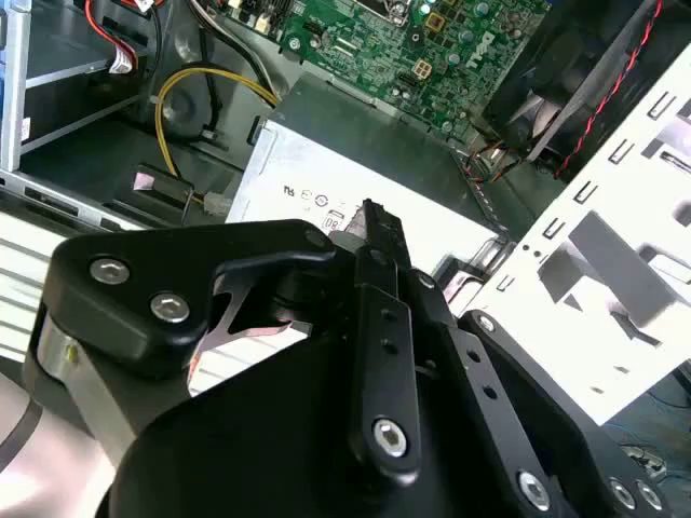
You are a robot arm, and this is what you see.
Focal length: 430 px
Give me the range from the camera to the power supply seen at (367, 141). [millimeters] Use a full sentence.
Relative to the camera, the power supply seen at (367, 141) sits at a depth of 248mm.
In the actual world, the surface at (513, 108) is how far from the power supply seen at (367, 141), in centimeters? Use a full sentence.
From the surface at (513, 108) to the power supply seen at (367, 141) it is 9cm.
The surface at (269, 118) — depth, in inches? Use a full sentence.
The distance from the camera to the surface at (269, 118) is 8in.
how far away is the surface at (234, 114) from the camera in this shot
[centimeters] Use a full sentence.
The surface at (234, 114) appears at a camera distance of 35cm.
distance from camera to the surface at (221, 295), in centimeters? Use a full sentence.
Seen from the camera, the surface at (221, 295) lies at a depth of 9cm.
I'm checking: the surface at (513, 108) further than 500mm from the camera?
no
